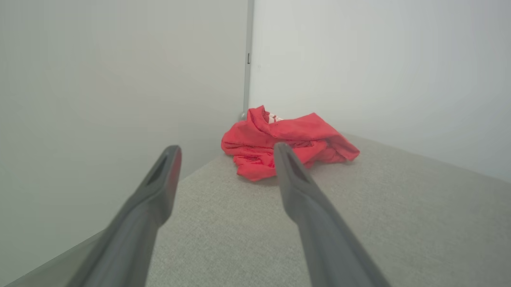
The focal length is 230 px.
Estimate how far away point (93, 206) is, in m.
0.559
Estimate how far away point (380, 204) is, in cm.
31.2
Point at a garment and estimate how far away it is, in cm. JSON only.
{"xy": [319, 144], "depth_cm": 36.8}
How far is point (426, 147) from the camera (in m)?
0.603
